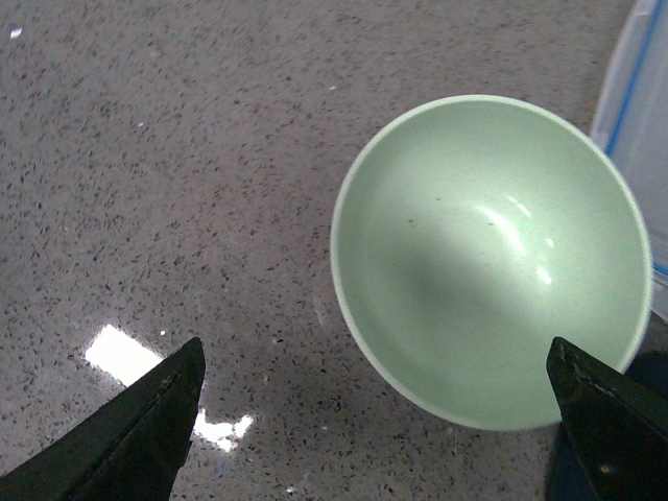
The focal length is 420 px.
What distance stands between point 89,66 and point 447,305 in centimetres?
22.3

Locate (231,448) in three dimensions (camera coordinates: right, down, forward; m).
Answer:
(-0.047, 0.087, 0.186)

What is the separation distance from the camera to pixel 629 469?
0.251 ft

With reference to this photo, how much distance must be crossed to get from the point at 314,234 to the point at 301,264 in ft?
0.056

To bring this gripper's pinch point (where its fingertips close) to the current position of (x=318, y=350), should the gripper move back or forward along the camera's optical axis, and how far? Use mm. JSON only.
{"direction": "forward", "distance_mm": 100}

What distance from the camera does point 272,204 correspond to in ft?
0.697

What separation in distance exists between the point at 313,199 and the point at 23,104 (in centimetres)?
15.3

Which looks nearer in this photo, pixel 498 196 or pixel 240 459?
pixel 240 459

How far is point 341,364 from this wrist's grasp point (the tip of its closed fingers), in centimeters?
10.5

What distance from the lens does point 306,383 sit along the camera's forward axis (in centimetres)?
19.7

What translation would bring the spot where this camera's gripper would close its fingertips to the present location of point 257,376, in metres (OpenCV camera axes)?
(-0.044, 0.034, 0.094)

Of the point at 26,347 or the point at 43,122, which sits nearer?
the point at 26,347

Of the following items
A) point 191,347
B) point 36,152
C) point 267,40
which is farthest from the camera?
point 267,40

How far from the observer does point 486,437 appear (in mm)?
203

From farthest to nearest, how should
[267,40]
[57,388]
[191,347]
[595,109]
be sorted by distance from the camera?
[595,109] > [267,40] > [57,388] > [191,347]

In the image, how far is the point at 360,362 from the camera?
202 mm

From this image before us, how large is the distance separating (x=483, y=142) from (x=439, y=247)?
0.056 meters

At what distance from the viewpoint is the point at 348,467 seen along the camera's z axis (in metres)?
0.192

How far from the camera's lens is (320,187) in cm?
21.8

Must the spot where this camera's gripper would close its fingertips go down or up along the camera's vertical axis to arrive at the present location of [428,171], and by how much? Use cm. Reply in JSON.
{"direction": "up", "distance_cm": 6.3}

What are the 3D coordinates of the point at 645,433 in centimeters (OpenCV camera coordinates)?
(5.5, 3.1, 7.3)

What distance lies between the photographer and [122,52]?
0.219m

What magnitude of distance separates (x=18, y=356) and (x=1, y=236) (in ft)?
0.185

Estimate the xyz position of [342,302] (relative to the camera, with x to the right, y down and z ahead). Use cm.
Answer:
(0.3, 1.7, 14.9)

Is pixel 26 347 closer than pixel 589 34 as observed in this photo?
Yes

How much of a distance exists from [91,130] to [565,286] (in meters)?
0.246

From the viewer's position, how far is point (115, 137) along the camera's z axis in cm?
20.9
